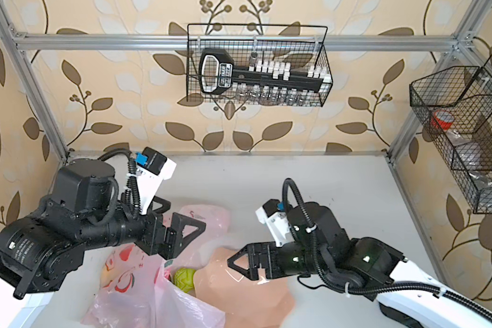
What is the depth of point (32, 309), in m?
0.38
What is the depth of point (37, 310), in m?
0.39
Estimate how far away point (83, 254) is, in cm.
41.6
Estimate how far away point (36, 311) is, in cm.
39.2
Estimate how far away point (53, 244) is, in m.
0.38
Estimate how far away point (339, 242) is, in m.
0.55
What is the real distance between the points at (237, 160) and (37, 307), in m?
0.93
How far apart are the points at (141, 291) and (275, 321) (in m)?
0.34
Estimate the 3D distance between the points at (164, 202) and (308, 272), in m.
0.28
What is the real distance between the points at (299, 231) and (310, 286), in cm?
13.3
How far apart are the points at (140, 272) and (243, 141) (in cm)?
65.6
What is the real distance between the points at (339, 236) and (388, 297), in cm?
10.9
